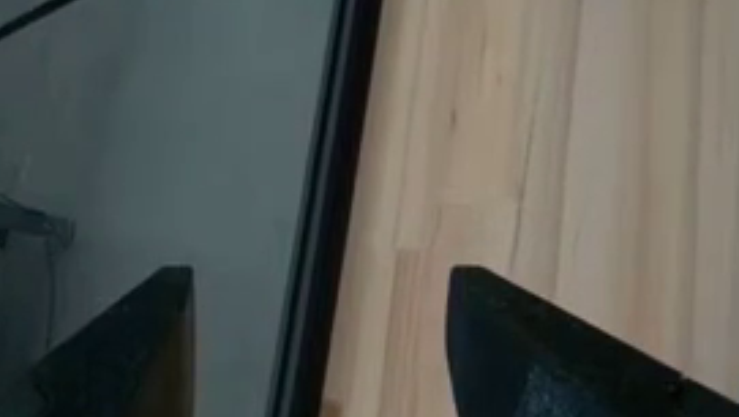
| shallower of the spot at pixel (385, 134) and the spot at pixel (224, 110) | spot at pixel (385, 134) |
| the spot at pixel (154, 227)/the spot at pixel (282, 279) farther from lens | spot at pixel (154, 227) |
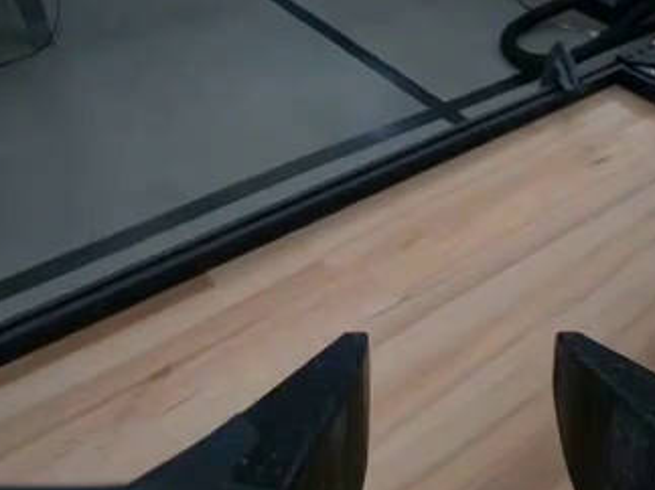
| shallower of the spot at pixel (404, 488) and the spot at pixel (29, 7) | spot at pixel (404, 488) |
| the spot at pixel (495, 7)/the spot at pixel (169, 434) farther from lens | spot at pixel (495, 7) |
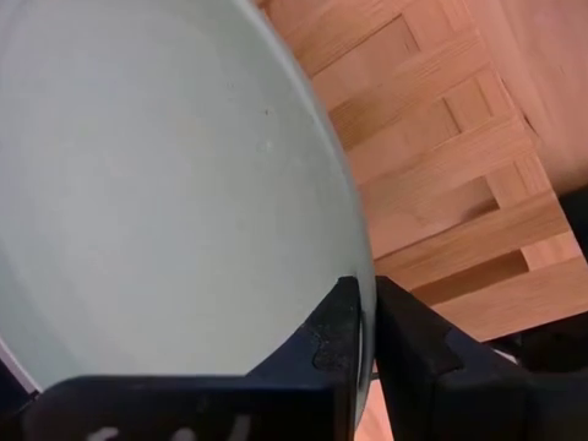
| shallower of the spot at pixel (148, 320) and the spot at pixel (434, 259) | spot at pixel (434, 259) |
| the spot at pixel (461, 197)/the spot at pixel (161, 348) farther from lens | spot at pixel (161, 348) |
